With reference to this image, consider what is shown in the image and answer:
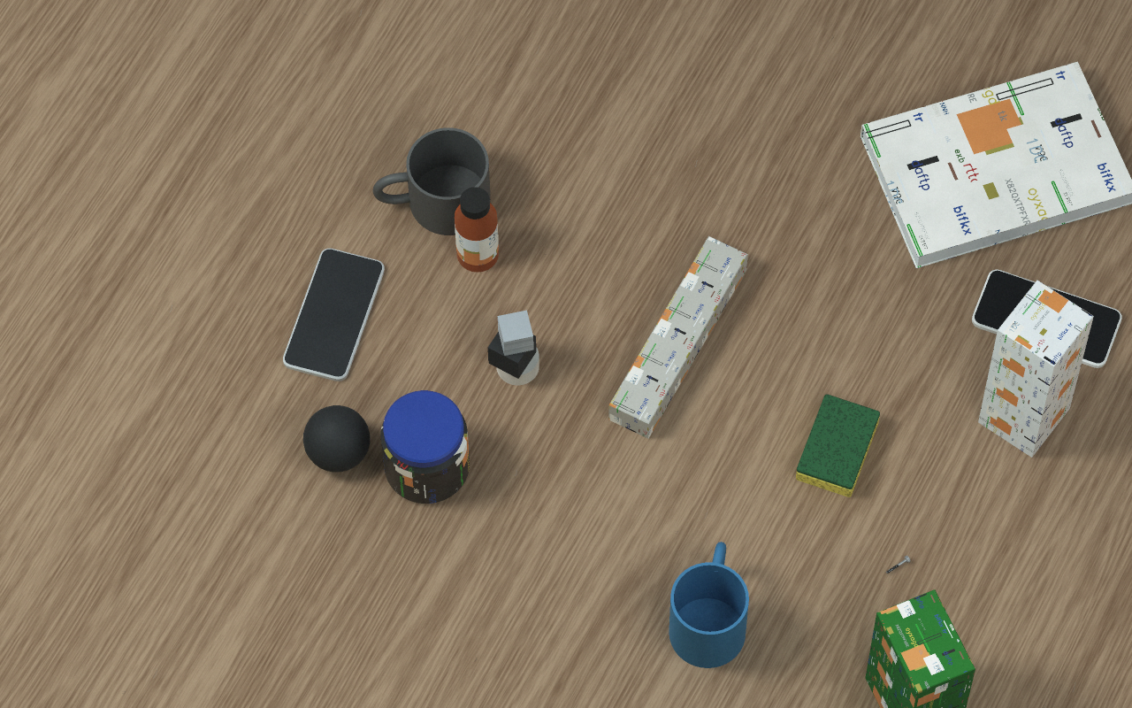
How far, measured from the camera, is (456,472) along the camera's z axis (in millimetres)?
3729

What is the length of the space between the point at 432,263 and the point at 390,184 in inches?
3.70

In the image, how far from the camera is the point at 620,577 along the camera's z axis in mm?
3731

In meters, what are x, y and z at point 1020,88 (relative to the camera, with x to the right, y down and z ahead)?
(0.474, -0.277, 3.951)

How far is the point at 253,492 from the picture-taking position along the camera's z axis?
3775 millimetres

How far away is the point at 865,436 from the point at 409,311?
485mm

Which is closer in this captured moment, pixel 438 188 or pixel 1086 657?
pixel 1086 657

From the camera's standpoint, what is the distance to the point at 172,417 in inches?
150.13

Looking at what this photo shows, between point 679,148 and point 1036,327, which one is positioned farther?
point 679,148

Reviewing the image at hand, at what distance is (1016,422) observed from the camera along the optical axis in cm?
374.9

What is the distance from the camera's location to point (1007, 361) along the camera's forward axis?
3660 mm

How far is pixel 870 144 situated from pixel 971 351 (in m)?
0.248

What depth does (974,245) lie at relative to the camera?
12.748ft

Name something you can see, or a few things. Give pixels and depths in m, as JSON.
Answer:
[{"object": "phone", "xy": [333, 314], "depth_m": 3.856}, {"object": "jar", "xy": [424, 447], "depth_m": 3.690}]

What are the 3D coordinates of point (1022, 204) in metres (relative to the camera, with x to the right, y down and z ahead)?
(0.470, -0.153, 3.889)

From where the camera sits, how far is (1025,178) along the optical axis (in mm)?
3903

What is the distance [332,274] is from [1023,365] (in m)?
0.724
